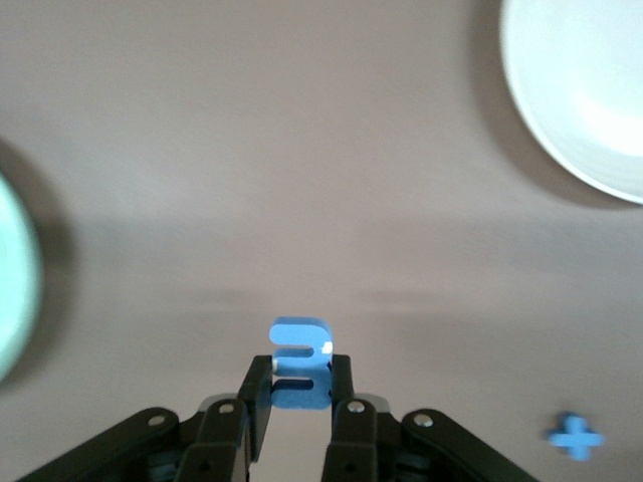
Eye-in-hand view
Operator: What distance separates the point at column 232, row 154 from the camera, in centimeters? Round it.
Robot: 25 centimeters
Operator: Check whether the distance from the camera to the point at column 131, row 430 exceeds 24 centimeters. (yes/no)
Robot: No
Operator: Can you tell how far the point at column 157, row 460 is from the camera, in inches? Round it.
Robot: 4 inches
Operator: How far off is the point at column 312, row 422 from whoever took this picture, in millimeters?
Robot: 264 millimeters
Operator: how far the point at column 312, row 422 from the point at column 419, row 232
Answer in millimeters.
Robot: 146 millimeters
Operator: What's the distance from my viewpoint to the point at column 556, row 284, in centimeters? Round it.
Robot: 25 centimeters
